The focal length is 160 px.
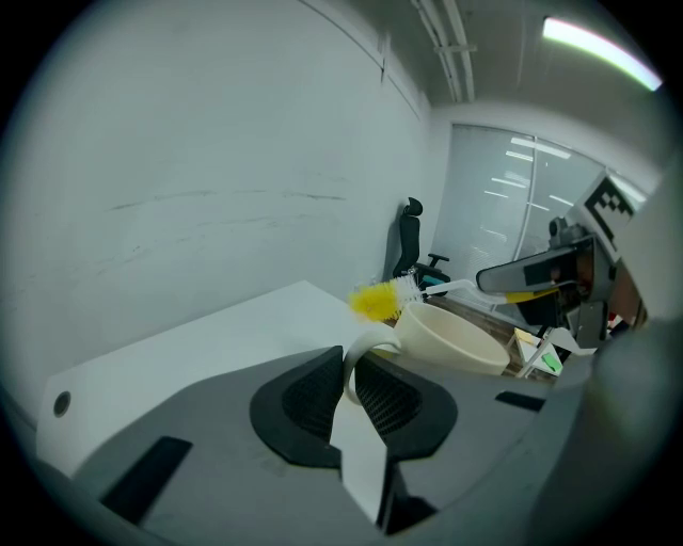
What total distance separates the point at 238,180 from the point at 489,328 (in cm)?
260.8

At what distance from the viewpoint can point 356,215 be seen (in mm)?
1047

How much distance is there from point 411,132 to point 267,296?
74.19 inches

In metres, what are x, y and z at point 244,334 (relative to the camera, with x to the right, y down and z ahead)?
(-0.228, 0.144, 0.319)

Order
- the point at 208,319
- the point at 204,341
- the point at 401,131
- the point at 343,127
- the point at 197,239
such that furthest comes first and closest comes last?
the point at 401,131, the point at 343,127, the point at 197,239, the point at 208,319, the point at 204,341

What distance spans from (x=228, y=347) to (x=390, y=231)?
5.011ft

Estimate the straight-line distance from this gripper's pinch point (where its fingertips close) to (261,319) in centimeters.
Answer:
34.9

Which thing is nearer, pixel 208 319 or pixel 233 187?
pixel 208 319

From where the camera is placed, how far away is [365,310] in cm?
23.7

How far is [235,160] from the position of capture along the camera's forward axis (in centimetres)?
42.4

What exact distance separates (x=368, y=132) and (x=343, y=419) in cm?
130.1

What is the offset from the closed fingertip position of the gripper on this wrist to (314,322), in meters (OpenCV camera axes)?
(-0.086, 0.077, 0.281)

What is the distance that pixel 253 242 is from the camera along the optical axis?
1.925 ft

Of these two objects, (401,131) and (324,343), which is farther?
(401,131)

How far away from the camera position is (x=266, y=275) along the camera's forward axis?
0.680m

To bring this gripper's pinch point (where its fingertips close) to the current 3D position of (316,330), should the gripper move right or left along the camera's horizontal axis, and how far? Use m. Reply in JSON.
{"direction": "left", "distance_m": 0.077}

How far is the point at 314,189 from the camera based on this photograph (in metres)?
0.723

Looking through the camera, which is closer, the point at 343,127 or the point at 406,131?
the point at 343,127

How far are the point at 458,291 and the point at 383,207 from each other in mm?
1719

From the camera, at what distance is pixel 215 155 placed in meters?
0.366

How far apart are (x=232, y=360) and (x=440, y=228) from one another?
2.440 meters

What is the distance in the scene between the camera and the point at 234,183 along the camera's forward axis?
17.87 inches

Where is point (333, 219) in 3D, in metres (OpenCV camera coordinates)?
(-0.067, -0.297, 0.894)

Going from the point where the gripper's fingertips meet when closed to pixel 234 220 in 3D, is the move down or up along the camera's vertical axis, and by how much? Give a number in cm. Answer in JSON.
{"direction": "up", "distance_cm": 23.7}

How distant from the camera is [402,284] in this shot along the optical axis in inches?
8.44

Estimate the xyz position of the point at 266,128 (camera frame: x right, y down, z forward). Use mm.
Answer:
(-293, -531, 447)

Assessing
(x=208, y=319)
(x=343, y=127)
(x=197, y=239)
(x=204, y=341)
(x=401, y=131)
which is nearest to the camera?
(x=204, y=341)
